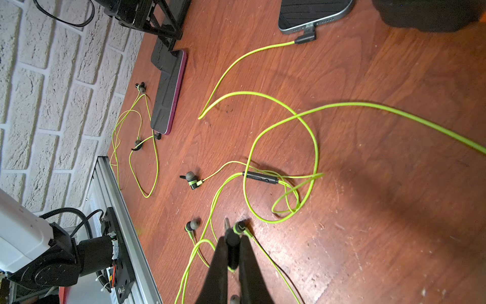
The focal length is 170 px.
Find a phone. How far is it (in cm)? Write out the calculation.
Position in the image: (301, 13)
Endpoints: (279, 17), (343, 17)
Size in pixels = 343 - 279 = 64 px
Real size ≈ 6.2 cm
Depth = focal length * real size / size in pixels = 170 * 6.2 / 64 = 16.5 cm
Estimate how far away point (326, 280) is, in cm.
13.6
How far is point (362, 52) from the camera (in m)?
0.139
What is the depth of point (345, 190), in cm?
13.5
